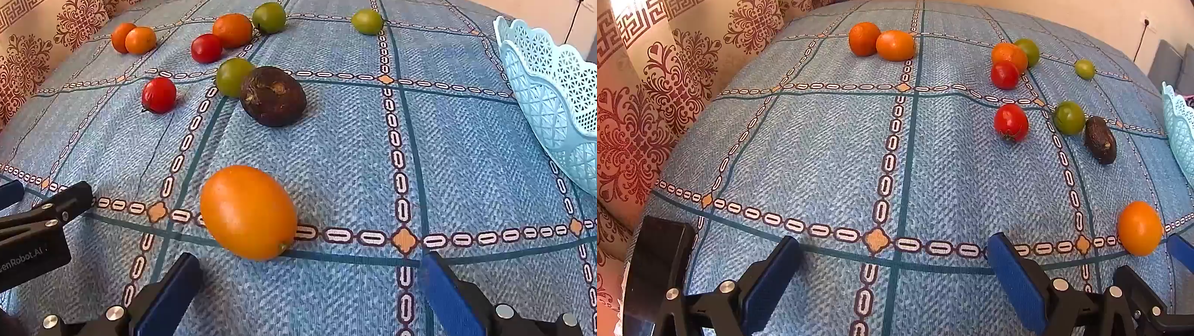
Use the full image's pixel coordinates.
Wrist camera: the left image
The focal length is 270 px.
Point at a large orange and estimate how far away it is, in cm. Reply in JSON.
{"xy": [248, 212], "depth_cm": 9.8}
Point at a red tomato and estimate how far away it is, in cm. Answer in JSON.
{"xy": [159, 93], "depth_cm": 16.7}
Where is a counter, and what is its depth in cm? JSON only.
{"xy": [354, 331], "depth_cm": 9.6}
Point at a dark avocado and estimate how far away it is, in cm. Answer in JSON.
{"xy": [272, 96], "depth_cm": 15.1}
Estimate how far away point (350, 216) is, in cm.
12.7
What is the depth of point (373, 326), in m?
0.097
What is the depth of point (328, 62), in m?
0.209
